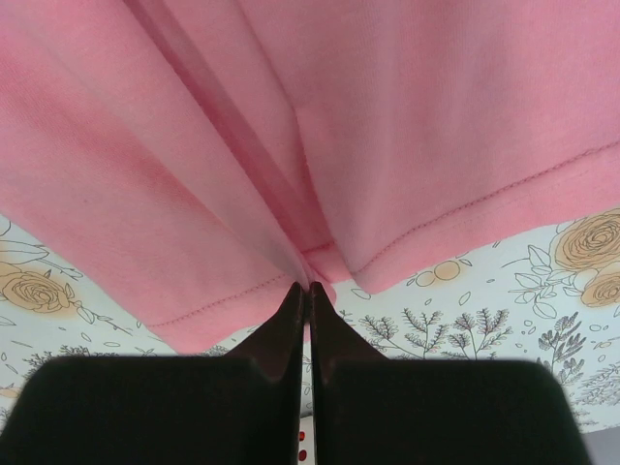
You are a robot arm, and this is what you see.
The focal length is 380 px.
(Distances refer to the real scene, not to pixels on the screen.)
Prompt: Any idea how far point (87, 205) is from point (449, 125)?
Response: Approx. 121 millimetres.

Prompt: What's the z-distance of point (449, 125) from the camera?
Response: Approx. 117 millimetres.

Prompt: How distant is point (53, 117) from point (404, 308)?
Response: Approx. 157 millimetres.

Prompt: I'd like the distance from the camera to point (87, 205).
Response: Approx. 128 millimetres.

Prompt: Say how far point (68, 262) is from point (416, 170).
Response: Approx. 131 millimetres.

Prompt: what depth is point (53, 117) at
Response: Approx. 110 millimetres.

